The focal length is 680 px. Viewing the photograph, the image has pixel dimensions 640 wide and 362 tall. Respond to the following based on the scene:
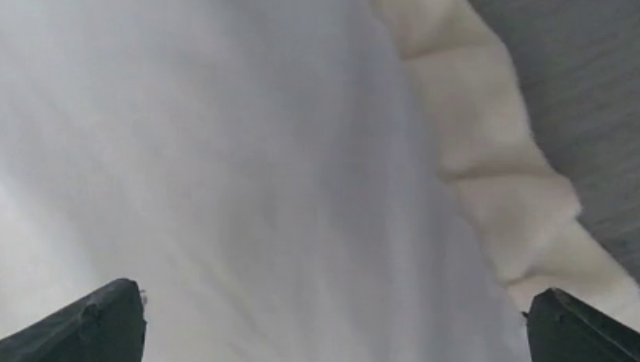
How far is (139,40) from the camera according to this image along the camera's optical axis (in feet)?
0.825

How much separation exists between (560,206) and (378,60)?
85 mm

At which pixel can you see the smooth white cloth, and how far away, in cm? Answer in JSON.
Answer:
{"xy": [82, 118], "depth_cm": 25.5}

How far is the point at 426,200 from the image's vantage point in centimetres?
25.0

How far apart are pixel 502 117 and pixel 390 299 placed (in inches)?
3.06

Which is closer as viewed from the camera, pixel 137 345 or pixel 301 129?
pixel 137 345

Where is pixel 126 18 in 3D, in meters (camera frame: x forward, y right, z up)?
(0.251, -0.069, 0.058)

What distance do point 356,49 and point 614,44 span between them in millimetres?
90

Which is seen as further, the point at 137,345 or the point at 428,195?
the point at 428,195

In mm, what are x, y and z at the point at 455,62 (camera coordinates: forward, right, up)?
(248, 49, 43)

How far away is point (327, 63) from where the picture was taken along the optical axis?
0.822 ft

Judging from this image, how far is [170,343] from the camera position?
0.837ft

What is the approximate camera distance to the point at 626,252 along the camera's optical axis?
242mm

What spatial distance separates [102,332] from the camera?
126mm

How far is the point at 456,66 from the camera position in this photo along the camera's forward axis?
0.248 meters

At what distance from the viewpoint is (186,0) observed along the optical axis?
0.250 metres

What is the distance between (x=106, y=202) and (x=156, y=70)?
2.07 inches
